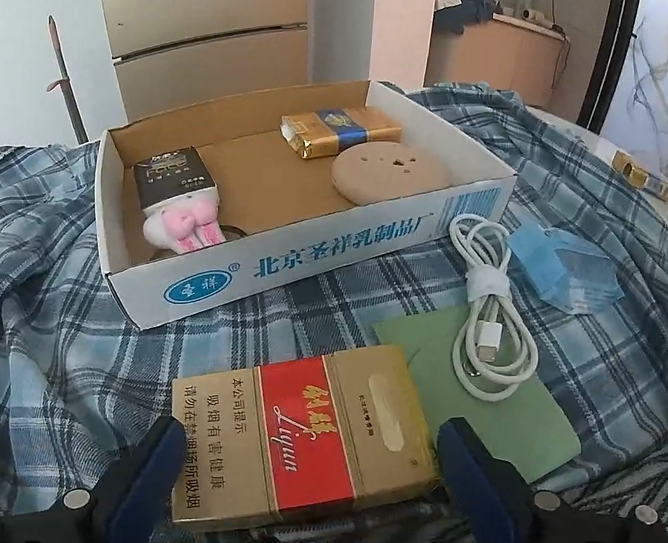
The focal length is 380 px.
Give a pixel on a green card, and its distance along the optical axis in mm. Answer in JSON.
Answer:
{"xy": [505, 416], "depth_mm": 138}

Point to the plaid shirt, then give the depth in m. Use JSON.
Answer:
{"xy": [2, 285], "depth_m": 0.155}

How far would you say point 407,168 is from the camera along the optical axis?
26.1 cm

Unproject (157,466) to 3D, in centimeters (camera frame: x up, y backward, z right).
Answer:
(-4.8, -7.9, -4.4)

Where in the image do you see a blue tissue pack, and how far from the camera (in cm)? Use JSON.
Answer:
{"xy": [561, 267], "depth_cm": 17.1}

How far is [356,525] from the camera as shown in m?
0.10

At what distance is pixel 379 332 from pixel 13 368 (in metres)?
0.18

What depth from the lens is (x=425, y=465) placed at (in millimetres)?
100

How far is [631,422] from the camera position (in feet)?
0.47

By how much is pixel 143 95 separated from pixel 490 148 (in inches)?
35.60

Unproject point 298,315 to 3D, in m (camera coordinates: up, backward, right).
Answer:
(-0.021, -0.185, -0.017)

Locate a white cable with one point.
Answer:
(490, 304)

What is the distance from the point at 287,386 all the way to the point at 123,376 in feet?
0.28

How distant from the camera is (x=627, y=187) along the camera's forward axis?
259mm

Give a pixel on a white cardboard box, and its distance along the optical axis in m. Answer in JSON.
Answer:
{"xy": [313, 260], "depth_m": 0.190}

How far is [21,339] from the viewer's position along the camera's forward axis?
13.7 centimetres

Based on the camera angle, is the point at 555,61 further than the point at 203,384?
Yes

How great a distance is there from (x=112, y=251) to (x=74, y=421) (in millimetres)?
79

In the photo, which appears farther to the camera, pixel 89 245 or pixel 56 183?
pixel 56 183

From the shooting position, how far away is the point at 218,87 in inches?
37.02

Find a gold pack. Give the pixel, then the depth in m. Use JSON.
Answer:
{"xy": [341, 131], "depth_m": 0.288}

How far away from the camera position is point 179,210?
0.633ft

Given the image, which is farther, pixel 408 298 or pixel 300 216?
pixel 300 216
